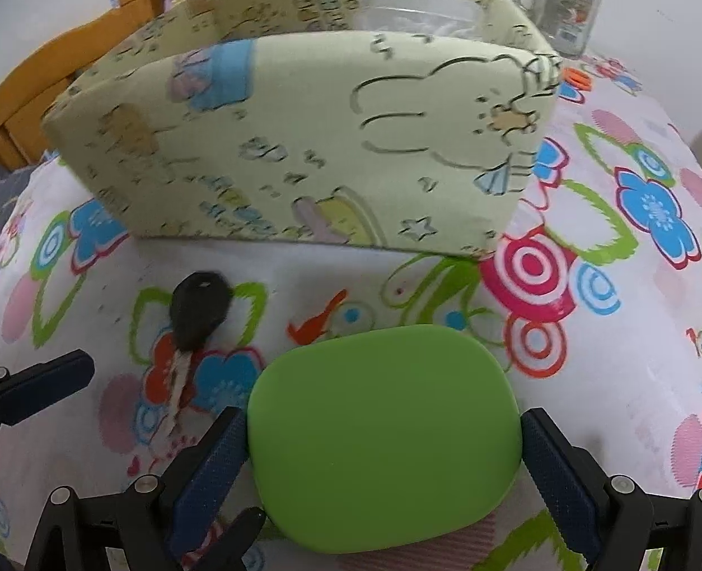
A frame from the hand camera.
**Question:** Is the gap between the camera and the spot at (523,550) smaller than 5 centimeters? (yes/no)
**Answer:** no

